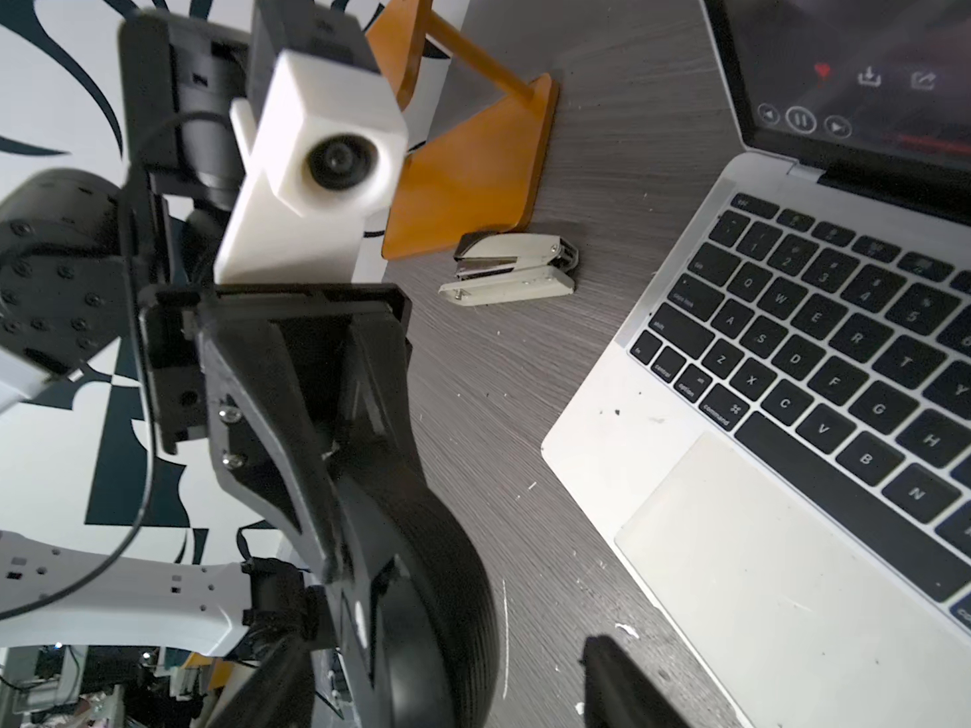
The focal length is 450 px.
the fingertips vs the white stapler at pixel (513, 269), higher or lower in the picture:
lower
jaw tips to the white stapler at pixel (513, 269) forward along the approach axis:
0.325 m
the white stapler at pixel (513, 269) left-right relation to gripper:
right
